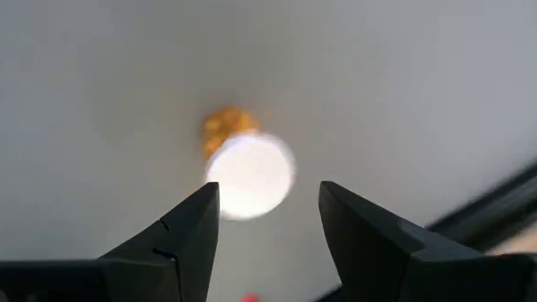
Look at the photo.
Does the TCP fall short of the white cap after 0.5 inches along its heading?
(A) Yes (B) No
(A)
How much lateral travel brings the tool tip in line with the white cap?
0.3 inches to the left
